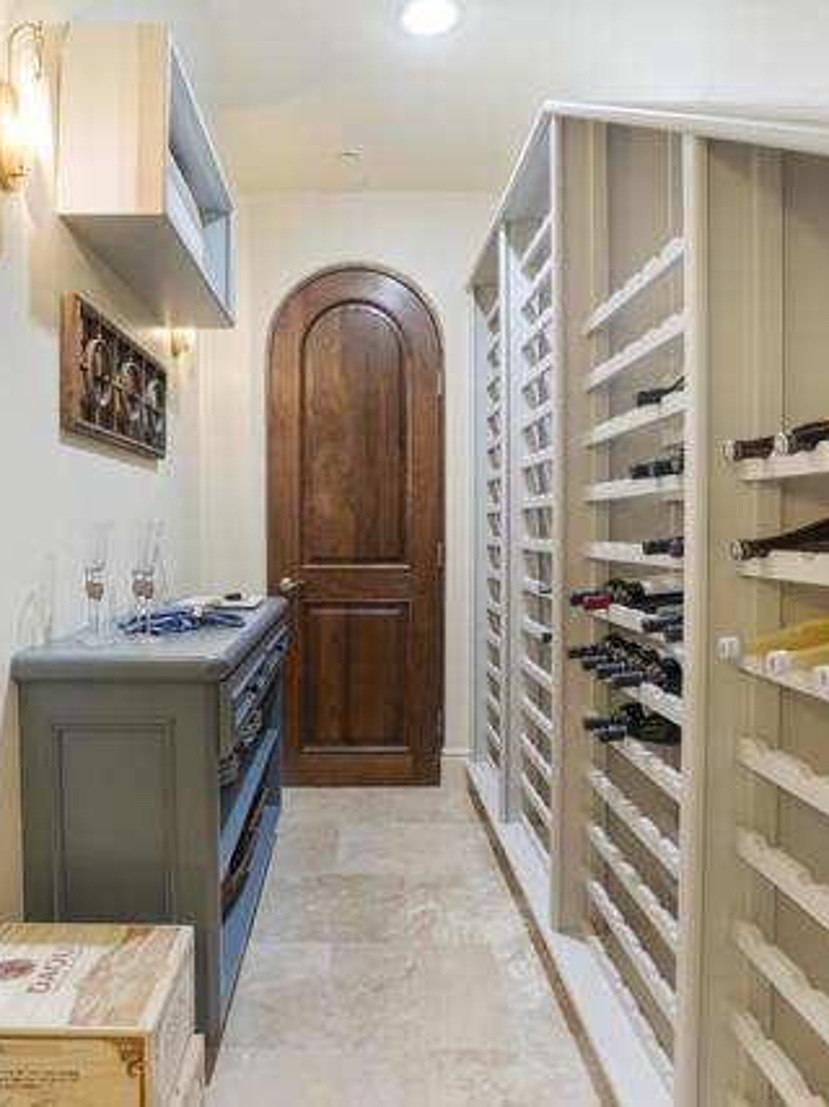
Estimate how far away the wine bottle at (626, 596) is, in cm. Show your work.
Opposite edges: (570, 595), (683, 596)
Physical size ≈ 23.8 cm
Apparent size = √((683 − 570)² + (596 − 595)²) = 113 px
Focal length ≈ 770 px
Distance from the camera = focal length × physical size / apparent size = 770 × 23.8 / 113 = 162.2 cm
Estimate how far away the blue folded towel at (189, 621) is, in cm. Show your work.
Opposite edges: (118, 627), (241, 613)
Physical size ≈ 31.4 cm
Apparent size = √((241 − 118)² + (627 − 613)²) = 124 px
Distance from the camera = focal length × physical size / apparent size = 770 × 31.4 / 124 = 195.0 cm
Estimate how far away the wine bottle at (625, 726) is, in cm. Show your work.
Opposite edges: (582, 723), (681, 729)
Physical size ≈ 20.8 cm
Apparent size = √((681 − 582)² + (729 − 723)²) = 99 px
Distance from the camera = focal length × physical size / apparent size = 770 × 20.8 / 99 = 161.8 cm
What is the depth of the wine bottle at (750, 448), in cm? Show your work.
Opposite edges: (725, 452), (775, 446)
Physical size ≈ 7.7 cm
Apparent size = √((775 − 725)² + (452 − 446)²) = 50 px
Distance from the camera = focal length × physical size / apparent size = 770 × 7.7 / 50 = 118.6 cm
